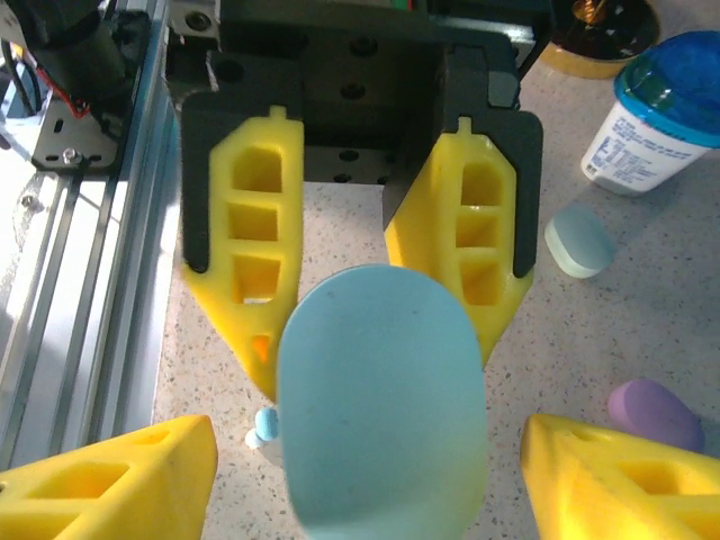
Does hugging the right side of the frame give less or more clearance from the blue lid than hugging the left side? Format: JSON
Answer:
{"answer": "less"}
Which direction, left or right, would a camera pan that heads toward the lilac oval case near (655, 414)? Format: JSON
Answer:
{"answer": "right"}
